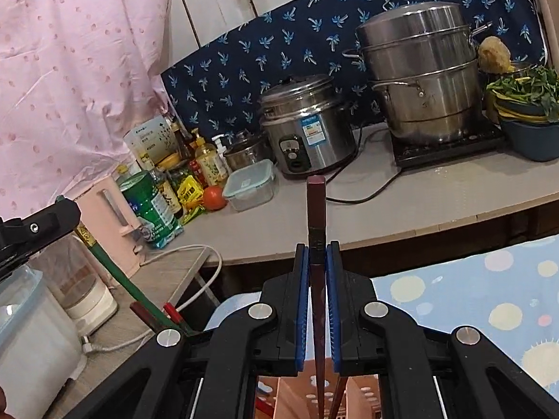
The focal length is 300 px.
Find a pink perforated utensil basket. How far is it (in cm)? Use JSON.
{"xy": [296, 418], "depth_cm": 21.2}
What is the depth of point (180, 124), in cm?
114.5
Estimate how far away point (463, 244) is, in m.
0.570
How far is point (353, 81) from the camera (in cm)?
98.5
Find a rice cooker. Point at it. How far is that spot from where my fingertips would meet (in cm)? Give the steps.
Where the fingertips would meet: pixel (321, 261), depth ≈ 12.9 cm
Rice cooker: pixel (305, 116), depth ≈ 76.3 cm
Ahead = object depth - fingertip depth = 76.3 - 12.9 = 63.4 cm
Right of the fingertips ≈ -3.7 cm
Down from the fingertips ≈ -20.2 cm
Distance = √(ahead² + right² + down²) = √(63.4² + (-3.7)² + (-20.2)²) = 66.6 cm
